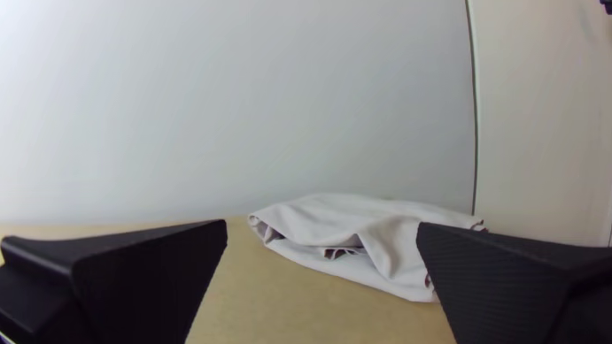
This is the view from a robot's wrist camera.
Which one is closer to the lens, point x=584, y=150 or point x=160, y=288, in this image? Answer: point x=160, y=288
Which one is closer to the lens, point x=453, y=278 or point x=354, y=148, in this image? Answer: point x=453, y=278
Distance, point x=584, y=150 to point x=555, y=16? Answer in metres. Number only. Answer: 0.458
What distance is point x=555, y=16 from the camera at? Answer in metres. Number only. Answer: 0.536
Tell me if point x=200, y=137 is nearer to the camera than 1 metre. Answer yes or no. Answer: yes
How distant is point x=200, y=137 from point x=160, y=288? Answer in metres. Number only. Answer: 0.528
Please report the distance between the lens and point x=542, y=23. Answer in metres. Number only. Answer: 0.556
